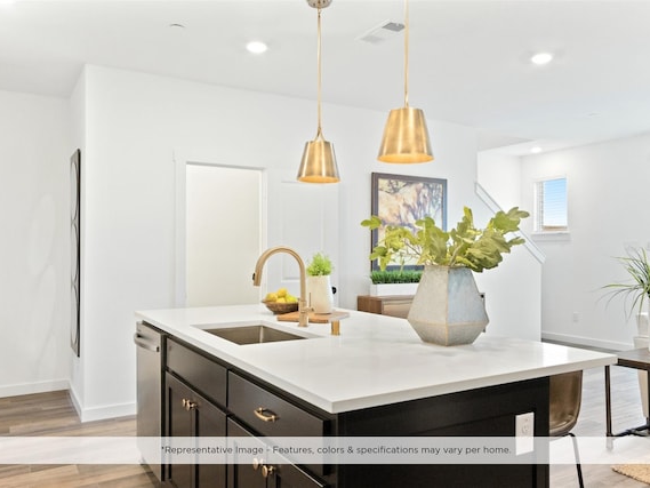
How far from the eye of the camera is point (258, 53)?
386 centimetres

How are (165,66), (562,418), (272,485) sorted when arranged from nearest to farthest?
(272,485)
(562,418)
(165,66)

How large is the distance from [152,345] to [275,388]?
136cm

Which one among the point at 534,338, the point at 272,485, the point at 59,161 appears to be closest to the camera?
the point at 272,485

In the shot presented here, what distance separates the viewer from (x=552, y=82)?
14.7 ft

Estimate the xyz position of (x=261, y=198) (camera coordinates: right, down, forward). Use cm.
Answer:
(-59, -42, 495)

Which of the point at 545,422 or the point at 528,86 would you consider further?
the point at 528,86

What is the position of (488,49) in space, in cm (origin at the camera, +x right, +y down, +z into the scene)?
(114, -136, 375)

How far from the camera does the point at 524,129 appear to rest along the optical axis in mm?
6297

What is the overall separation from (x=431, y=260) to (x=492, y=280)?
471 centimetres

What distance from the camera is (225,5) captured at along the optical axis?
3.11 metres

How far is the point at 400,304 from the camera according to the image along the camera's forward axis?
203 inches

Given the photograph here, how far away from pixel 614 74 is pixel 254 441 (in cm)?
415

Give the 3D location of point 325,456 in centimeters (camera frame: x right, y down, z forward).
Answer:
(0, 50, 127)

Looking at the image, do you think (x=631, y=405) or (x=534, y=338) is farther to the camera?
(x=534, y=338)

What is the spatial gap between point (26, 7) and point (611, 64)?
3999 millimetres

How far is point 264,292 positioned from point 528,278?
3445 mm

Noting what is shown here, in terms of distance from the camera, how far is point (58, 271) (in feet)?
16.6

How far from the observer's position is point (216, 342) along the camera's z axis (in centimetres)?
200

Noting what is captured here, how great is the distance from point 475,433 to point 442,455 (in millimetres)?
123

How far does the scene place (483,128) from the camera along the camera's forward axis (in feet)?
20.3

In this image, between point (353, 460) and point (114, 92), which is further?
point (114, 92)

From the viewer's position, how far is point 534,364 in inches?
62.7
